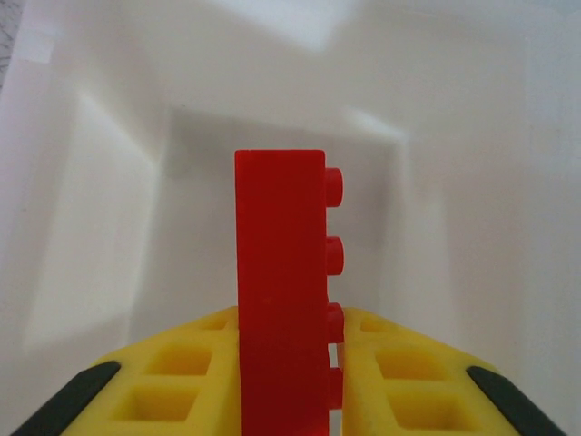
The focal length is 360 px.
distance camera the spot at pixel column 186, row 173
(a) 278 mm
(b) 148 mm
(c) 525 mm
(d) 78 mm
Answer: b
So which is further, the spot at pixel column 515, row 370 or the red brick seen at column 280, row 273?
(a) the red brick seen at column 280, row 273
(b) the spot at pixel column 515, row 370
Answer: b
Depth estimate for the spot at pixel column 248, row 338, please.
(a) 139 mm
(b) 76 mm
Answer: b
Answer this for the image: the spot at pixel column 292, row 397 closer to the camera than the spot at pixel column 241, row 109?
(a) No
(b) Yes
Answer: b
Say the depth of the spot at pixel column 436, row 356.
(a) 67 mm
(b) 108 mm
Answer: a
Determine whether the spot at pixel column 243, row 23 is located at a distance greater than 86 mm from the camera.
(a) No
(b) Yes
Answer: b
